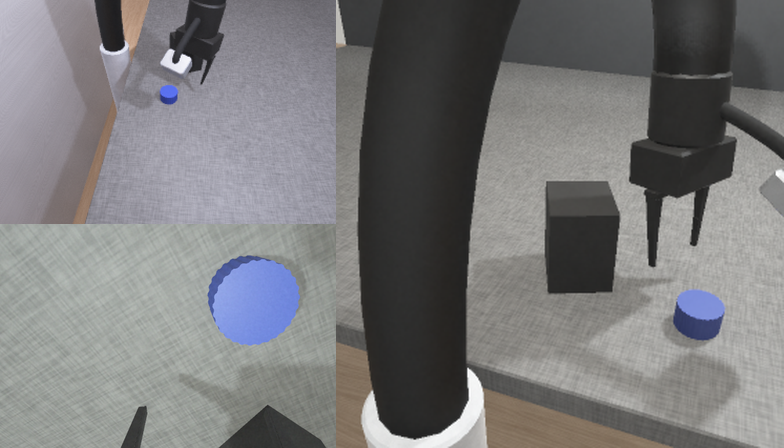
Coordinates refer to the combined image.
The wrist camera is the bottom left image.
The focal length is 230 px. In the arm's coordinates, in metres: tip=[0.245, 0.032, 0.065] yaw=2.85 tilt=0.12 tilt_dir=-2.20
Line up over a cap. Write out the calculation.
Cap: pixel (253, 299)
Going straight down, the gripper lands at: (200, 370)
Offset right in the picture ≈ 0.023 m
Offset up in the picture ≈ 0.059 m
Picture right, in the arm's axes = (cos(yaw), sin(yaw)) = (cos(2.85), sin(2.85)) = (-0.958, 0.287)
Picture up, in the arm's axes = (-sin(yaw), cos(yaw)) = (-0.287, -0.958)
Move = offset right · picture right + offset up · picture up = 0.023 · (-0.958, 0.287) + 0.059 · (-0.287, -0.958) = (-0.039, -0.050) m
Goal = tip + move = (0.245, 0.032) + (-0.039, -0.050) = (0.206, -0.018) m
Length of the move = √((-0.039)² + (-0.050)²) = 0.063 m
Already lined up (within 0.02 m)? 0.063 ≥ 0.02, so no
